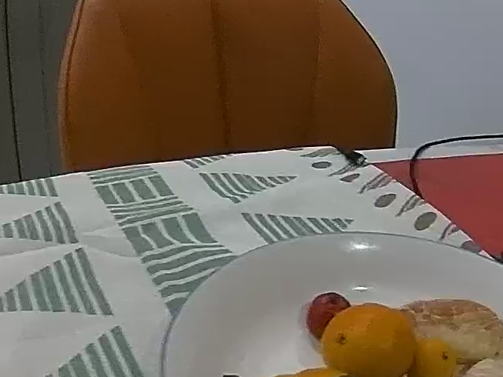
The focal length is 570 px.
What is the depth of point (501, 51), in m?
0.96
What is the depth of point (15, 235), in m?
0.36
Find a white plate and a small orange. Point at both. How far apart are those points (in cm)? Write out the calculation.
White plate: at (243, 321), depth ≈ 27.5 cm
Small orange: at (367, 342), depth ≈ 24.6 cm
Difference in the image plane ≈ 5.7 cm
Depth difference = 27.5 - 24.6 = 2.9 cm
Distance = √(difference in the image plane² + depth difference²) = √(5.7² + 2.9²) = 6.4 cm
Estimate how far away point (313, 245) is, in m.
0.32
